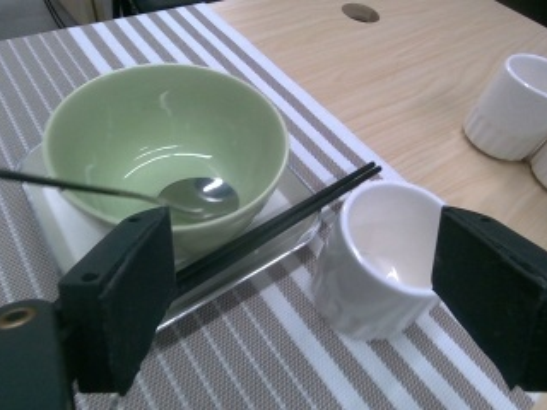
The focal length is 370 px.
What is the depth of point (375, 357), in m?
0.20
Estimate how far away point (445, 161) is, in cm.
31.2
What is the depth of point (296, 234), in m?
0.24
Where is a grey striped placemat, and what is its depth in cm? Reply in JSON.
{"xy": [252, 354], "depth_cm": 19.5}
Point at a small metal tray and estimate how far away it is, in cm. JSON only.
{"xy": [72, 233], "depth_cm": 22.1}
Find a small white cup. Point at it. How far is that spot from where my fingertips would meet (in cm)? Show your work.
Where the fingertips would meet: pixel (300, 229), depth ≈ 11.4 cm
Small white cup: pixel (375, 294), depth ≈ 17.3 cm
Forward = object depth - fingertip depth = 17.3 - 11.4 = 5.9 cm
Right of the fingertips ≈ 4.0 cm
Down from the fingertips ≈ 3.5 cm
Total distance = √(forward² + right² + down²) = √(5.9² + 4.0² + 3.5²) = 7.9 cm
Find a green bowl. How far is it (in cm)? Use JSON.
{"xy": [163, 123], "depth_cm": 23.8}
